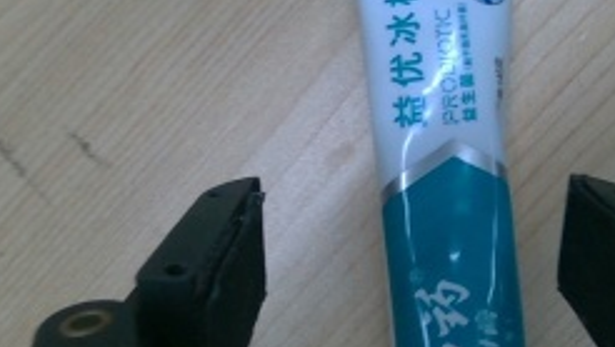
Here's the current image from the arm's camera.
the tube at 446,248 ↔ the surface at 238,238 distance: 6.1 centimetres
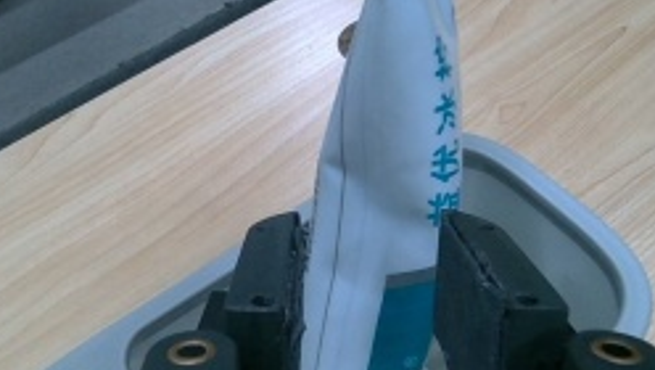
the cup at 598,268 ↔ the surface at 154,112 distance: 27.9 centimetres
